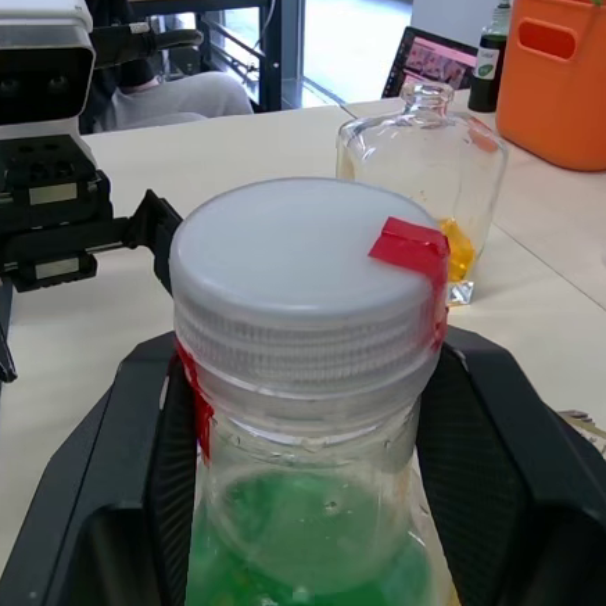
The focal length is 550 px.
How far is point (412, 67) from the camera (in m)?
1.036
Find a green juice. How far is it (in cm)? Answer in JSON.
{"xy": [308, 560], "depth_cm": 8.7}
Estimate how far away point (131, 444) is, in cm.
6.3
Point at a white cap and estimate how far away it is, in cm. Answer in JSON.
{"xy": [286, 309], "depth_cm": 6.2}
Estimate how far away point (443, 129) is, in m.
0.314
